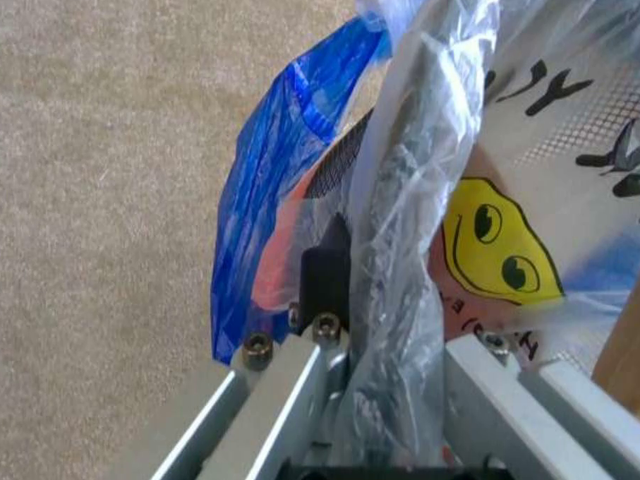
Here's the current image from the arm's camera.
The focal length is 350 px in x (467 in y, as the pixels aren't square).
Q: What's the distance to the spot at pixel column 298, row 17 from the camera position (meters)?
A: 0.612
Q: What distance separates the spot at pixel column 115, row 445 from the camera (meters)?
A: 0.332
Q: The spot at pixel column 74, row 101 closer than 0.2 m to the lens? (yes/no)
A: no
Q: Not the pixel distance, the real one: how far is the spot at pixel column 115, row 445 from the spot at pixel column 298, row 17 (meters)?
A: 0.552
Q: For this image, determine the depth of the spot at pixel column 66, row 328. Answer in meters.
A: 0.338
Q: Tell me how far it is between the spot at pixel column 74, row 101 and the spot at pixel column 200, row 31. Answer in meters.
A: 0.188
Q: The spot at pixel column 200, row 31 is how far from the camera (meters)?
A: 0.501
